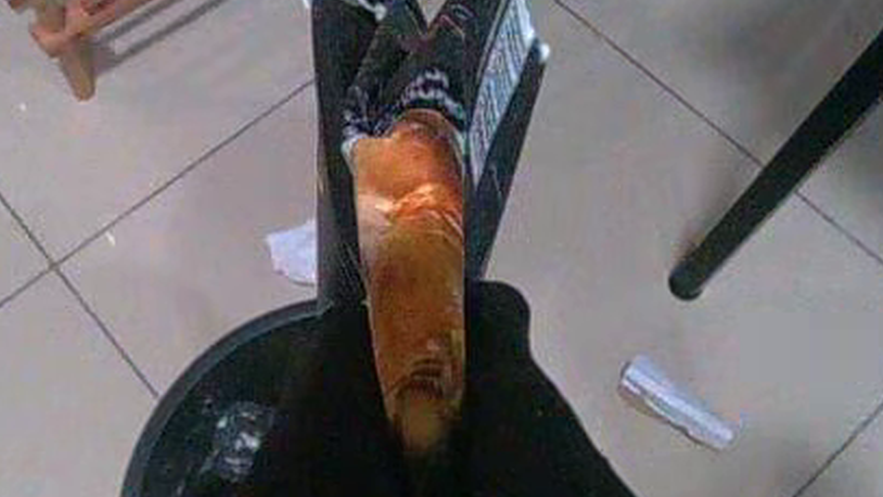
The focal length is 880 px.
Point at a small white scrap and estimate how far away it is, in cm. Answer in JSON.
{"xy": [680, 402], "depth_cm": 70.0}
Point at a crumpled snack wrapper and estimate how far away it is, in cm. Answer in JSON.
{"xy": [413, 224], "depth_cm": 8.0}
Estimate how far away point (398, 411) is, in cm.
7.2
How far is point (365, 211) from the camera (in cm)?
8.4
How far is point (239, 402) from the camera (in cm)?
53.4
